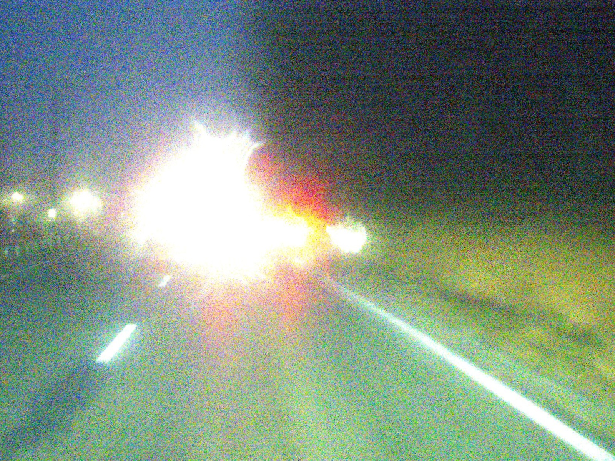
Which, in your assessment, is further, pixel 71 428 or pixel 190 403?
pixel 190 403

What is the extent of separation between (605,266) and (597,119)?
8344 mm

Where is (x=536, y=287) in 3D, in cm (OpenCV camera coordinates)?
(342, 85, 1974)

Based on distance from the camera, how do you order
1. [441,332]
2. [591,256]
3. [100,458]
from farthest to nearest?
[591,256], [441,332], [100,458]

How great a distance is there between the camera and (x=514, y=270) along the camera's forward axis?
22109 mm

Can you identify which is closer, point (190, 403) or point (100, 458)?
point (100, 458)

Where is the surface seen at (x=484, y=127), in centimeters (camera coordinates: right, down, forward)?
(486, -280, 3625)

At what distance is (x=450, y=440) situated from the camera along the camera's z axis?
921 cm

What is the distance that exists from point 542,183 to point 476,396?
19.3m

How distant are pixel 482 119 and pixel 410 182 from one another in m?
13.8

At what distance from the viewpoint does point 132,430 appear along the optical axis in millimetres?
9655

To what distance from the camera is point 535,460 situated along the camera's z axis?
8.42 meters

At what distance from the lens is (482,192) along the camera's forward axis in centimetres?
3630

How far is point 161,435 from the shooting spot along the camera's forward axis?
9533 mm

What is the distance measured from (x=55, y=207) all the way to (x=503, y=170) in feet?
108

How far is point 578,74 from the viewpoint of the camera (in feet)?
86.3

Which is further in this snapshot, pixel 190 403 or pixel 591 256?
pixel 591 256

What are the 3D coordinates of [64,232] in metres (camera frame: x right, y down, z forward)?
(-11.63, 0.12, 62.83)

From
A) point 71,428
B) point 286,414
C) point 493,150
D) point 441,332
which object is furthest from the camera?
point 493,150

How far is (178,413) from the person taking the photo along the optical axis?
10480mm

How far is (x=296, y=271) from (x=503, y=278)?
9.13 meters

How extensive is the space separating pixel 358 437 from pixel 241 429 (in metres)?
0.84

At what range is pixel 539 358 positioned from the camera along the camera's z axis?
12.5m
